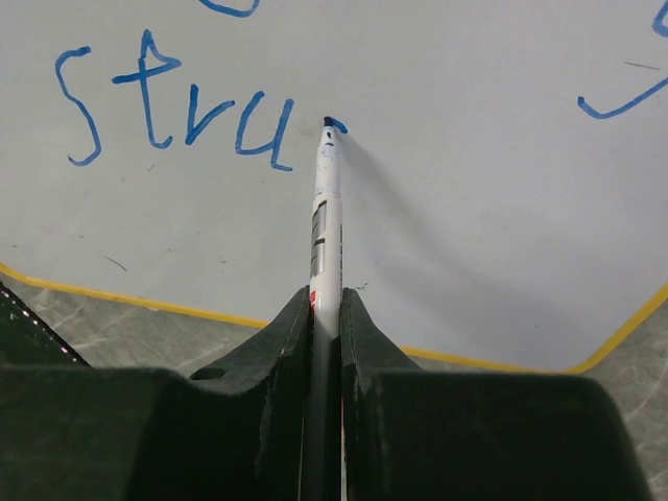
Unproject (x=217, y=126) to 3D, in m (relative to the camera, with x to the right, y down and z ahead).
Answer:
(-0.048, -0.047, 0.156)

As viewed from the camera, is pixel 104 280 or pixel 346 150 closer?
pixel 346 150

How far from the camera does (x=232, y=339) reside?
0.281 metres

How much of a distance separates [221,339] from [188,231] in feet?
0.368

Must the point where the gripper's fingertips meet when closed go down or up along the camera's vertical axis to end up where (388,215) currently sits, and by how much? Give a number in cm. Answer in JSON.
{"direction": "up", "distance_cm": 3.3}

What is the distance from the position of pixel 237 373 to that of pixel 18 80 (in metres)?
0.155

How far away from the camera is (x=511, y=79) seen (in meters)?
0.132

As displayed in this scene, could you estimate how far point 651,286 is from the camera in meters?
0.184

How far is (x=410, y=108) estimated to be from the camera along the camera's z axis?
14.2cm

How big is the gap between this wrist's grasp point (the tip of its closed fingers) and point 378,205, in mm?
48

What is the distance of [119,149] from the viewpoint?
6.67 inches

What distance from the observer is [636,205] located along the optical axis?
157 mm

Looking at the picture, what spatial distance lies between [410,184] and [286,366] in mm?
101

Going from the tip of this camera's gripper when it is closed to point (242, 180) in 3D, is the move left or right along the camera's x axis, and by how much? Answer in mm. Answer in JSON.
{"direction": "left", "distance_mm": 37}

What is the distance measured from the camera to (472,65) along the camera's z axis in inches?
5.14

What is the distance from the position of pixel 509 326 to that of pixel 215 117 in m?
0.174

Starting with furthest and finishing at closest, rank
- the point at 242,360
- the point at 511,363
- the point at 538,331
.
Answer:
1. the point at 511,363
2. the point at 538,331
3. the point at 242,360

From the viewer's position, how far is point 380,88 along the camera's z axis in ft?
0.456

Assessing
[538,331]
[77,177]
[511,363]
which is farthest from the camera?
[511,363]

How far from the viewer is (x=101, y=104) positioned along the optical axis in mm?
156

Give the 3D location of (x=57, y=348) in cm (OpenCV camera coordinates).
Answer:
(-21.7, 7.6, 30.7)

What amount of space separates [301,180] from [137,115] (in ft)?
0.222

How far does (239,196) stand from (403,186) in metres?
0.071

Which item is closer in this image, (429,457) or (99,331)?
(429,457)

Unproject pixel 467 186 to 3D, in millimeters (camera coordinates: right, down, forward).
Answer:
(49, -24, 161)

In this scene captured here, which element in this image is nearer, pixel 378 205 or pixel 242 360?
pixel 242 360

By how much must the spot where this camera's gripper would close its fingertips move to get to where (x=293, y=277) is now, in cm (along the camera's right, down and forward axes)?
(-2.0, -0.4, 6.0)
